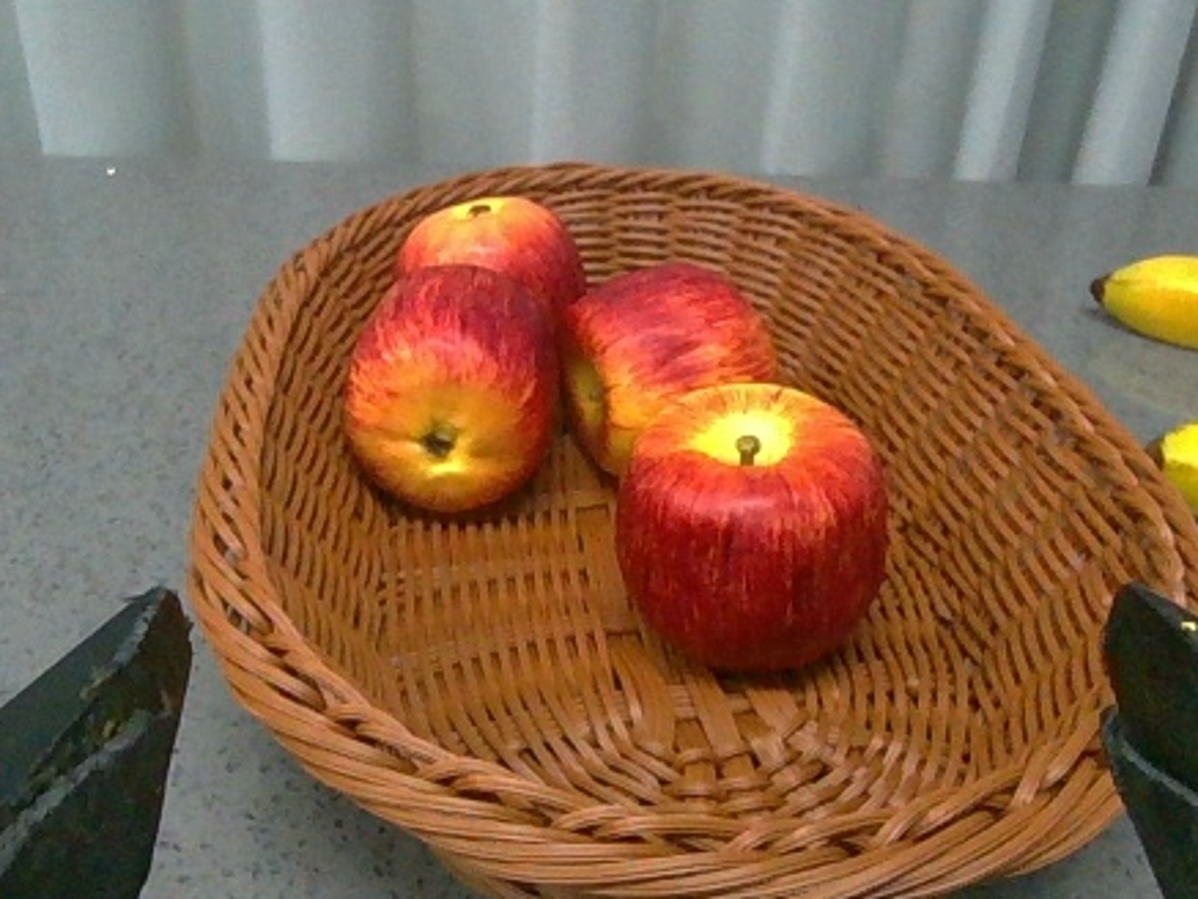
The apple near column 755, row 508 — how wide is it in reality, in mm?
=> Approx. 64 millimetres
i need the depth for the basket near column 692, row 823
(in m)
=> Approx. 0.179 metres
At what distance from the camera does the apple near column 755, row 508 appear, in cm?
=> Approx. 24.5 centimetres
